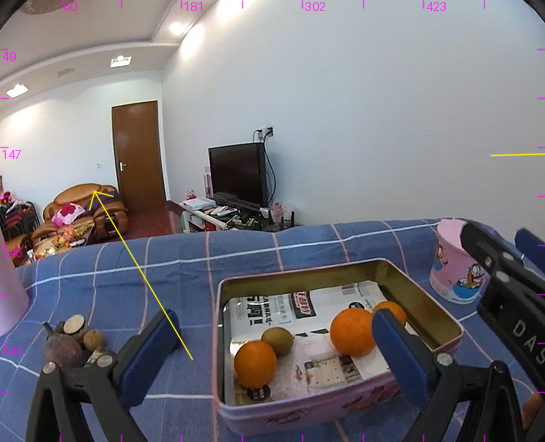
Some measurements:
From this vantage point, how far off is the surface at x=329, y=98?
45.2 inches
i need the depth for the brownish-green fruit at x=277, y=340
7.1 inches
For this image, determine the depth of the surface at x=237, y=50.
65.2 inches
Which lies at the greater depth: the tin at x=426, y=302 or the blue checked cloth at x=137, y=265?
The blue checked cloth
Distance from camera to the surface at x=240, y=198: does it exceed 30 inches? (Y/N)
Y
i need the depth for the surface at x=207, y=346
7.9 inches
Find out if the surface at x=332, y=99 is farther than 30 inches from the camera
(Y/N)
Y
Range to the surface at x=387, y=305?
7.7 inches
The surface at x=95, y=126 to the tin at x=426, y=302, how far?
180.4 inches
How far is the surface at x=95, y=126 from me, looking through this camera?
115.3 inches
